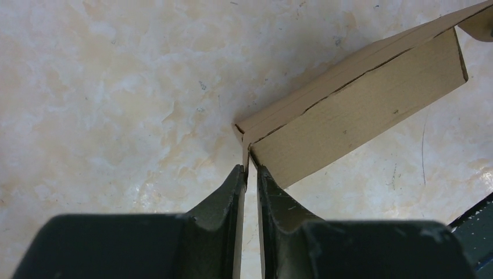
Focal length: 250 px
Find: distance between gripper tips and the box at pixel (403, 72). Answer: 13.6 centimeters away.
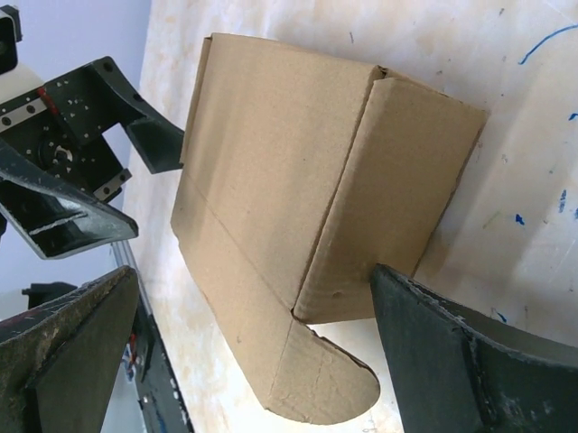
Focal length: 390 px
Find: distance between gripper tips and the box at pixel (327, 151). Answer: 5.3 centimeters away.
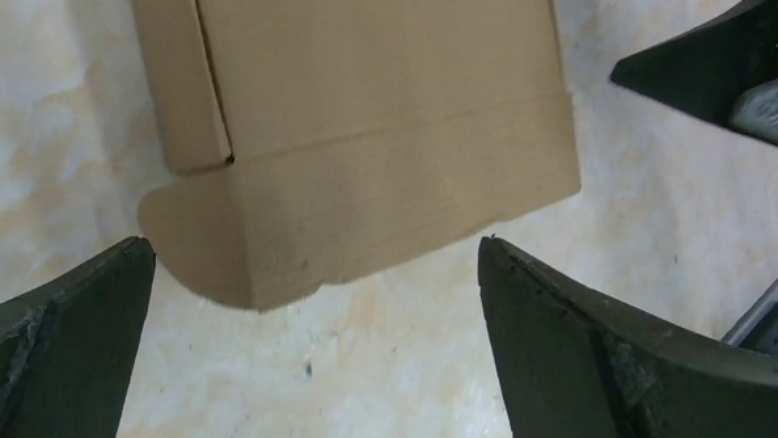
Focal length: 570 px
Find: distance between gripper tips and the box at pixel (343, 16). Answer: 9.3 centimeters away.
